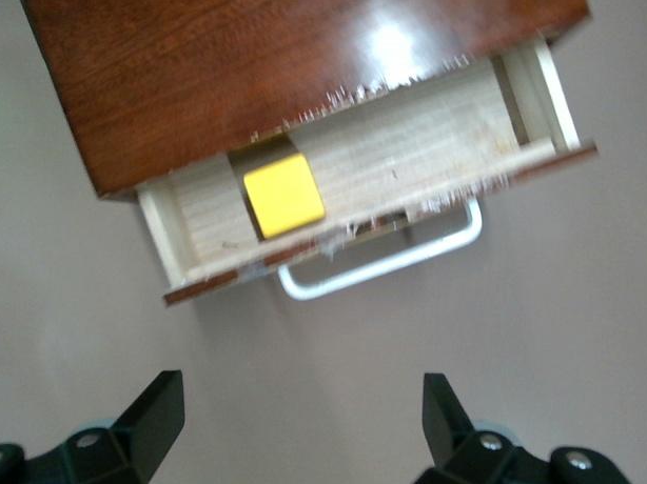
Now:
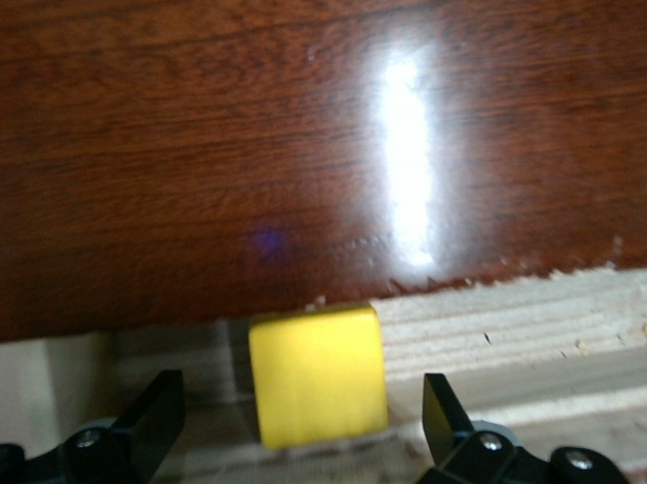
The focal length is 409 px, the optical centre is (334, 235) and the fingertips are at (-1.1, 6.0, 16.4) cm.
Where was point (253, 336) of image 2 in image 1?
[245, 180]
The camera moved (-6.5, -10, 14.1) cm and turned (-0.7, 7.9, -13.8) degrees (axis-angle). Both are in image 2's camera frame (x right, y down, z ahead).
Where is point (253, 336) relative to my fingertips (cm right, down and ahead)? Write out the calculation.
Same point in image 1: (245, 180)
Lens distortion: small
Corrected for the turn = (245, 180) rotated by (0.7, -7.9, 13.8) degrees = (201, 145)
Shift in y = 145 - 336 = -191 px
Pixels from centre = 145 - 235 = -90 px
Depth = (focal length × move down - pixels from centre × move ahead) / shift = (409 × (-10) - (-90) × 14.1) / (-191) = (-4090 - (-1269)) / (-191) = -2821 / (-191) = 14.8 cm
Right of the camera = (x - centre x) × depth / focal length = (253 - 334) × 14.8 / 409 = -2.9 cm
Down from the camera = (y - centre y) × depth / focal length = (336 - 235) × 14.8 / 409 = 3.7 cm
Offset = (right, down, depth) - fingertips = (-2.9, 3.7, 14.8) - (-1.1, 6.0, 16.4) = (-1.8, -2.3, -1.6) cm
Would closing now pinch that exact spot? no
